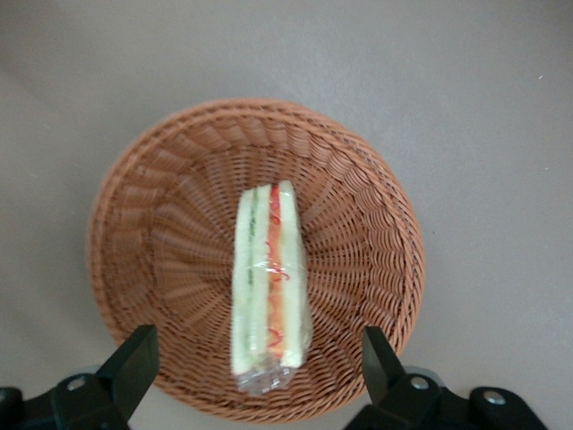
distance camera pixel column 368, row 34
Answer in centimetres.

29.7 centimetres.

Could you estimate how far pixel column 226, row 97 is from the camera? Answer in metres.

0.316 metres.

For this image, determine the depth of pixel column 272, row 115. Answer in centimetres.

26.3 centimetres.

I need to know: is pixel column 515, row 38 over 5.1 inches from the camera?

Yep.

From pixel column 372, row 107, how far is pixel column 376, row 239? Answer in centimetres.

11.8 centimetres.

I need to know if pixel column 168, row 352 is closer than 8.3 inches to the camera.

Nope.

